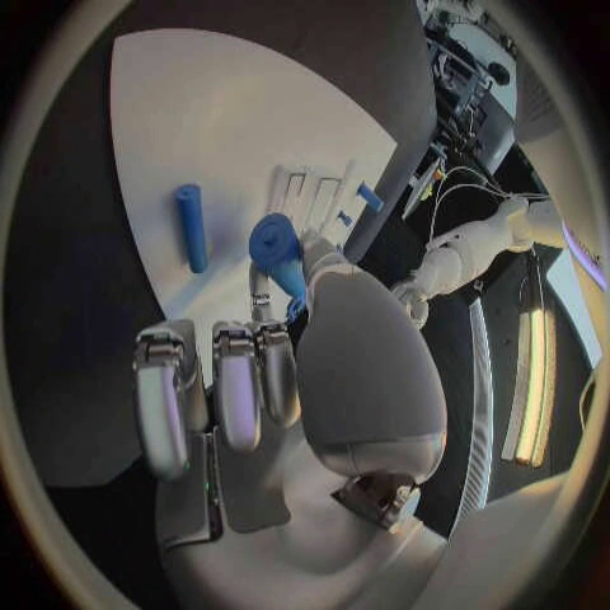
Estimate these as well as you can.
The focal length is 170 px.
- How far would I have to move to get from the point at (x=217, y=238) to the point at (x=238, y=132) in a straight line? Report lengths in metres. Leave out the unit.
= 0.066
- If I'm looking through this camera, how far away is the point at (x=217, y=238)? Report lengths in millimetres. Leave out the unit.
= 122
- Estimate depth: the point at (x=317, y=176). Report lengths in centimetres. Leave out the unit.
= 13.4
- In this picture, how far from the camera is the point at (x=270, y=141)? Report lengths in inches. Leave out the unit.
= 3.9
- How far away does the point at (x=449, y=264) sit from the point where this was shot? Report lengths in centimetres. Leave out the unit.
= 28.3
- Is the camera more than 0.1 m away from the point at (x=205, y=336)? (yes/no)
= Yes.
